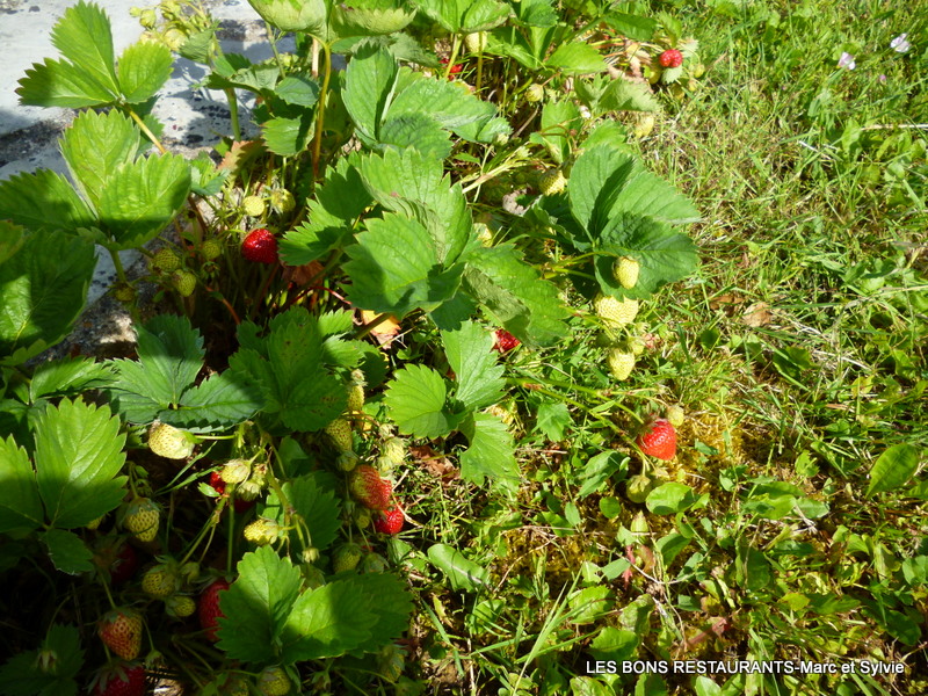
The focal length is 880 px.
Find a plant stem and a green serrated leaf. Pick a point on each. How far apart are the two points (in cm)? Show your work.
Plant stem: pixel (321, 111), depth ≈ 56.6 cm
Green serrated leaf: pixel (79, 462), depth ≈ 43.6 cm
Gap across the image ≈ 23.2 cm
Depth gap = 56.6 - 43.6 = 13.0 cm
Total distance = sqrt(gap across the image^2 + depth gap^2) = sqrt(23.2^2 + 13.0^2) = 26.6 cm
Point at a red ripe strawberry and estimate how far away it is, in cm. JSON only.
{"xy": [211, 608], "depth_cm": 46.9}
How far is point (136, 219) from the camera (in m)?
0.495
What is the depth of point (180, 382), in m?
0.495
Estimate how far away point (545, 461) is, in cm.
64.9
